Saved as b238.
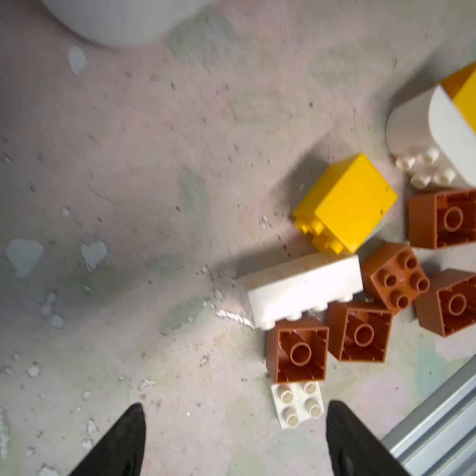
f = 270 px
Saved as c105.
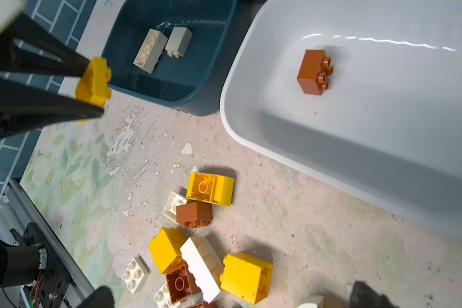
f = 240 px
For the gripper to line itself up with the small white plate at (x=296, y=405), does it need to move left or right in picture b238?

Right

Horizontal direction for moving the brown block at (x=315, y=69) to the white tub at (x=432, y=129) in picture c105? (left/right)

Right

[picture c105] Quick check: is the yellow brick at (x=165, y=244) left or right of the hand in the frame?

Left

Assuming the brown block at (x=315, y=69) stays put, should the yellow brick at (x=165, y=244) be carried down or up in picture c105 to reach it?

Up

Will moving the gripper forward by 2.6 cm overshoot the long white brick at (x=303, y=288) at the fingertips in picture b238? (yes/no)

No

